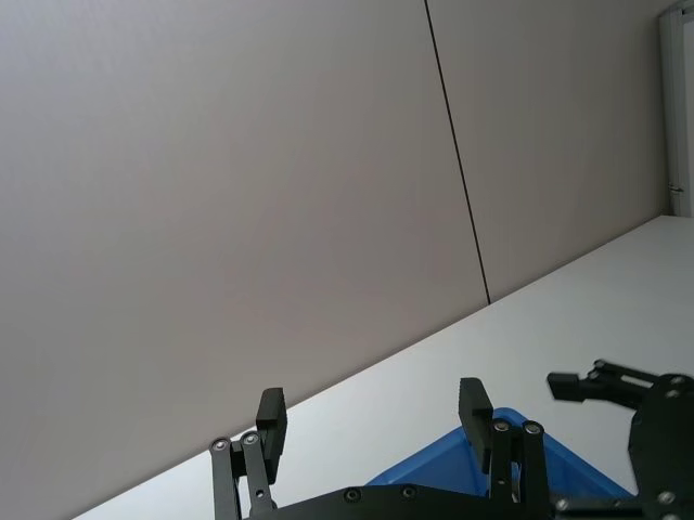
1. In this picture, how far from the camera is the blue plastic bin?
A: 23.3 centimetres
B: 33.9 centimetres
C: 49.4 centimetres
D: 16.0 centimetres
B
